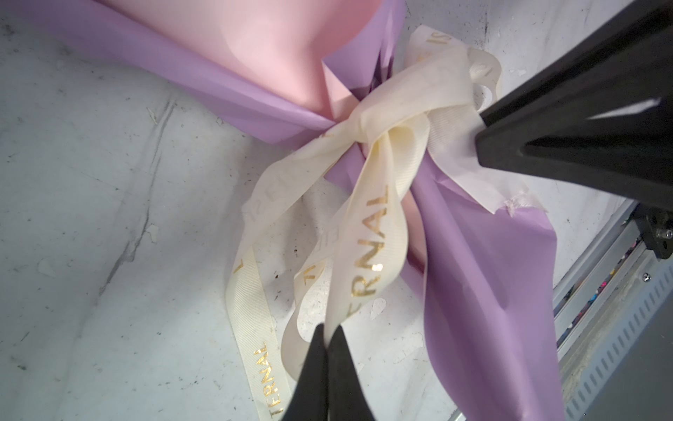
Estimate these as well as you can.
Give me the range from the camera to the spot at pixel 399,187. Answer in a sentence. Looking through the camera, the spot at pixel 399,187 is about 3.4 inches away.
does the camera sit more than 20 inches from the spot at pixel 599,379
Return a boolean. false
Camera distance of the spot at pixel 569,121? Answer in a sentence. The distance between the lens and the spot at pixel 569,121 is 3.1 inches.
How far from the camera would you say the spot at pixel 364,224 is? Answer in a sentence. The spot at pixel 364,224 appears at a camera distance of 3.1 inches.
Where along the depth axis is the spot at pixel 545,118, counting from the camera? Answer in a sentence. In this image, the depth of the spot at pixel 545,118 is roughly 3.2 inches.
